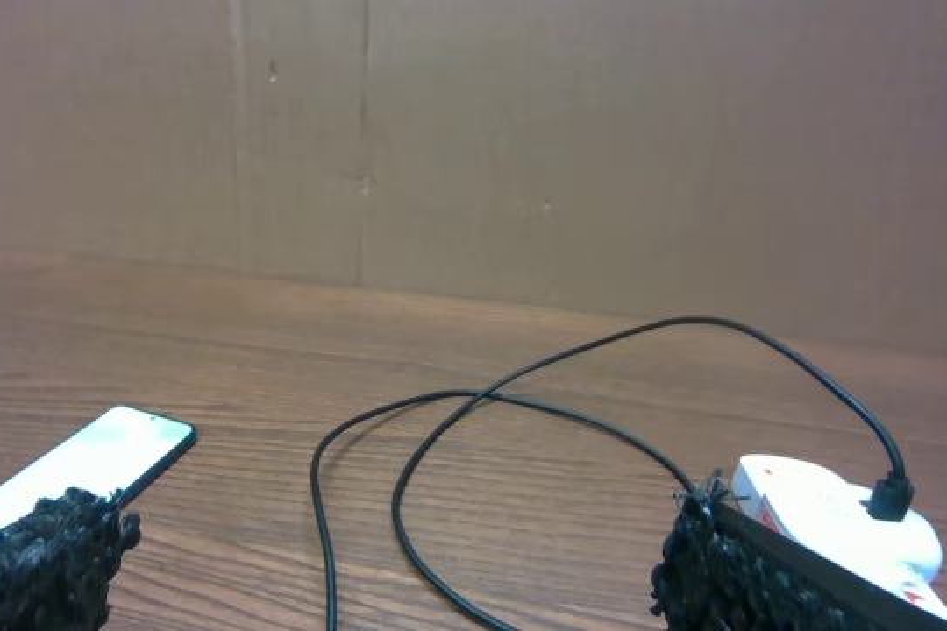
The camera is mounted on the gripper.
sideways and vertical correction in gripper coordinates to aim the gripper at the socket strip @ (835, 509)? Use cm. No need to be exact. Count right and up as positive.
(22, -14)
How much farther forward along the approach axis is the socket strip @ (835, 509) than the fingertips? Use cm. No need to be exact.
15
